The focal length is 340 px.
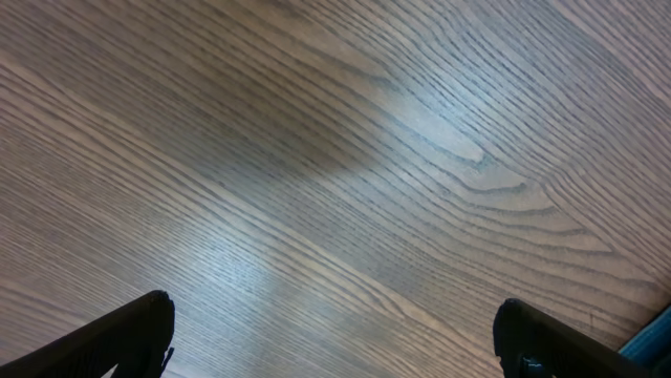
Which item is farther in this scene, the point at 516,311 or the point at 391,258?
the point at 391,258

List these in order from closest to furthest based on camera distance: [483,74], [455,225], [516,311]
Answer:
1. [516,311]
2. [483,74]
3. [455,225]

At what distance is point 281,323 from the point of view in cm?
27.7

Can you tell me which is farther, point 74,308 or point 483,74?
point 74,308

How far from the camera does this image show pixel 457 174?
0.23 metres

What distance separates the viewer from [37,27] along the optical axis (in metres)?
0.20

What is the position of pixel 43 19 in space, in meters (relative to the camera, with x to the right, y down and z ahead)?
(-0.173, -0.100, 0.198)

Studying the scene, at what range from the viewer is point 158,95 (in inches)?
8.41

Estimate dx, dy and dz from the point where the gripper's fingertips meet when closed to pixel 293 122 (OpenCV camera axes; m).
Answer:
(-0.028, -0.077, 0.125)

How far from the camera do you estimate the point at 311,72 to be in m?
0.21

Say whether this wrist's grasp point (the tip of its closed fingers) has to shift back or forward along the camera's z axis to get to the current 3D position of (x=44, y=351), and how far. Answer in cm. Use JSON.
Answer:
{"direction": "back", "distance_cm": 3.5}

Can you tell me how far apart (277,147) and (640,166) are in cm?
24.8

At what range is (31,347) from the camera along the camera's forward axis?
284 millimetres

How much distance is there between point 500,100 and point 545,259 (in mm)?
130

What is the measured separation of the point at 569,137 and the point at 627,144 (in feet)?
0.13

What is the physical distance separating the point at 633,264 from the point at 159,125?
0.36m

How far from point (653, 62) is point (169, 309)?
0.29 m

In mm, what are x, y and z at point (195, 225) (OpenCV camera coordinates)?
(-102, 25, 245)

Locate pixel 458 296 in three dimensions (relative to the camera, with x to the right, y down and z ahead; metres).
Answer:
(0.096, 0.084, 0.268)

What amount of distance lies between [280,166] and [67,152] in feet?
0.47

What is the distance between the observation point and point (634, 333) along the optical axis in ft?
0.93

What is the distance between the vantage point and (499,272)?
0.856 ft

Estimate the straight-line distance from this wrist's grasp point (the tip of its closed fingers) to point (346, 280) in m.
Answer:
0.17

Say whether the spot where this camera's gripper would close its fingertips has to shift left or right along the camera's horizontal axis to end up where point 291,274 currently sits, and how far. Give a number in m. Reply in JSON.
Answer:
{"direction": "left", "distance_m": 0.034}

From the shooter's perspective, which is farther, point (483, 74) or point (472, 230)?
point (472, 230)

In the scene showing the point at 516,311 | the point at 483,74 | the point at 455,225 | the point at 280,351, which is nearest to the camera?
the point at 516,311

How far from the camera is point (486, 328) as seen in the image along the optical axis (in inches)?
11.01
